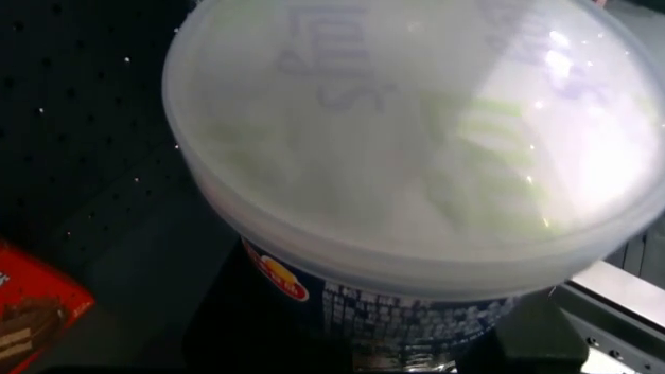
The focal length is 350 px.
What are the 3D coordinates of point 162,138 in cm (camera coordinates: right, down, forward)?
(-15.9, -4.6, 32.8)

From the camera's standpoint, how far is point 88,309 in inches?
11.20

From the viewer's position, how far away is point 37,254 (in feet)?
0.86

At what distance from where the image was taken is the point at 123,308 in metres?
0.29

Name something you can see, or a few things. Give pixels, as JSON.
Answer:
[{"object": "white lid", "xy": [421, 136]}]

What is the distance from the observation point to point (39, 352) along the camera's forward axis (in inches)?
10.29

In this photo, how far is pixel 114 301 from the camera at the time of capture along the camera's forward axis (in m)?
0.29

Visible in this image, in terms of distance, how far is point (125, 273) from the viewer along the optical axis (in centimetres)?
30.3

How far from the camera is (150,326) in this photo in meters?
0.28

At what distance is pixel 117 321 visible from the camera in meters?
0.28

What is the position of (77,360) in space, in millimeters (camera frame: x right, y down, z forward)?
(-197, 135, 267)
